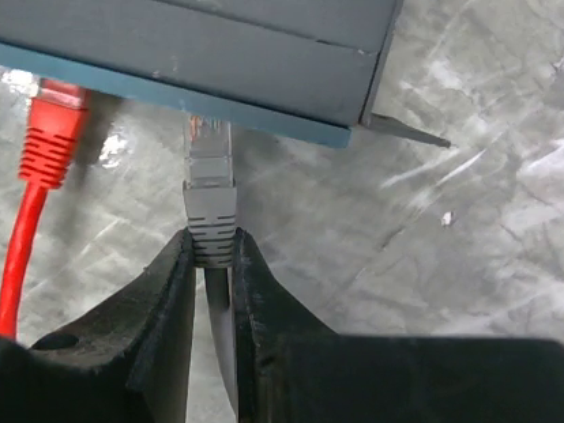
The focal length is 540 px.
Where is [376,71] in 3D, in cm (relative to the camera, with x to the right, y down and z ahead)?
(1.9, -2.9, 11.0)

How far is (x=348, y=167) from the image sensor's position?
160 millimetres

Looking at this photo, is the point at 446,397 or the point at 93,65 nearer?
the point at 446,397

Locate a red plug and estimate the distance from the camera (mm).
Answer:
(55, 133), 129 mm

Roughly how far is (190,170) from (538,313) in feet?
0.39

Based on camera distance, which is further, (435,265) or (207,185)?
(435,265)

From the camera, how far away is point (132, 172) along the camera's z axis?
156 mm

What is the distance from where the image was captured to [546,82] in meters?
0.16

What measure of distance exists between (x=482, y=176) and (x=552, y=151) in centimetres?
2.1

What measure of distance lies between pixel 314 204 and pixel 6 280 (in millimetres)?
89

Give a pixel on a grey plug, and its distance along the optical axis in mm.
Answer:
[210, 196], 134 mm

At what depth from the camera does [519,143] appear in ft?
0.53

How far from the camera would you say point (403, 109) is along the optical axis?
15.6 cm

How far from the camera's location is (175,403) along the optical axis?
102 mm

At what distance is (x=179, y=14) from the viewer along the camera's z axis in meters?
0.10

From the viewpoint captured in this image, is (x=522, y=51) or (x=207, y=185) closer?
(x=207, y=185)

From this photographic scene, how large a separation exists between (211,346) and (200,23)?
0.348 feet

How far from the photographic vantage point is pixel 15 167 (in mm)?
153

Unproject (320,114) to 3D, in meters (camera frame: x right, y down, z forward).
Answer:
(0.008, -0.020, 0.112)
